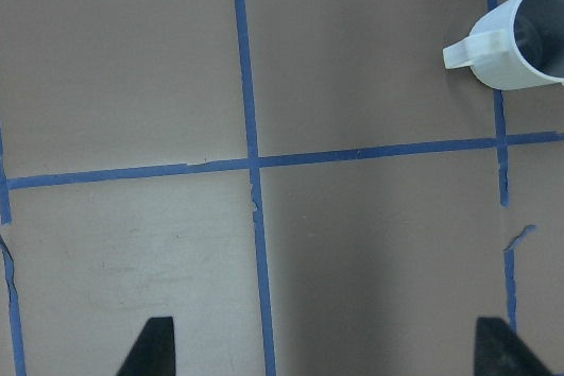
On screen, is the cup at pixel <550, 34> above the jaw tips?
yes

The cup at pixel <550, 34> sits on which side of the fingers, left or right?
right

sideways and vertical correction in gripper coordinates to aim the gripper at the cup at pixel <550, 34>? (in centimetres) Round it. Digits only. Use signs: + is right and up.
23, 13

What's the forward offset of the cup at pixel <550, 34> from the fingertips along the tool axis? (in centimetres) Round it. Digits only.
30

